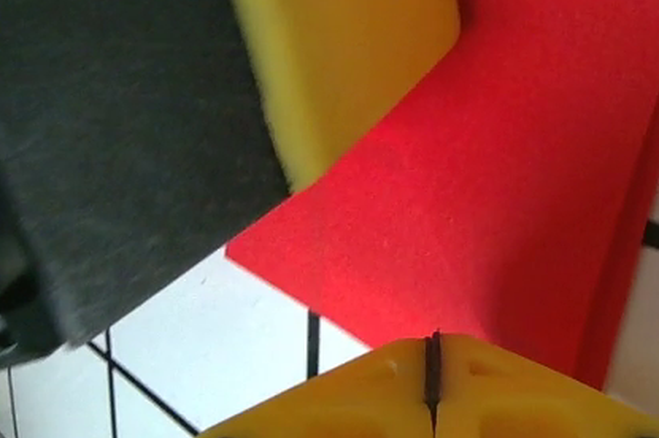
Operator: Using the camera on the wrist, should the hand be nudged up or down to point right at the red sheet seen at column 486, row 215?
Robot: up
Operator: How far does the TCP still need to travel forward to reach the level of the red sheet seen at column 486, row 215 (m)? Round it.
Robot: 0.02
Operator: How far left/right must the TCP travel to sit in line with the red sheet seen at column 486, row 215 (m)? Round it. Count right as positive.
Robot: 0.01
